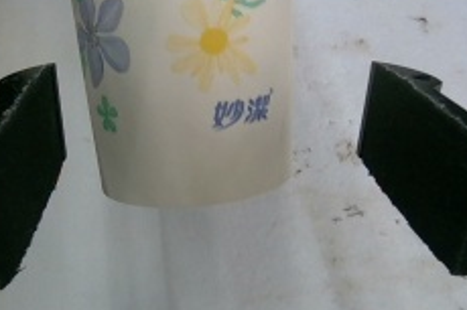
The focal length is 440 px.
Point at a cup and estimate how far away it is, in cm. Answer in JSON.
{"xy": [183, 45], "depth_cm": 8.5}
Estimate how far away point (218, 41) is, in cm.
8.6
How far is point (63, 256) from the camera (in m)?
0.18
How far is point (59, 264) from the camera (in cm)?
18.3
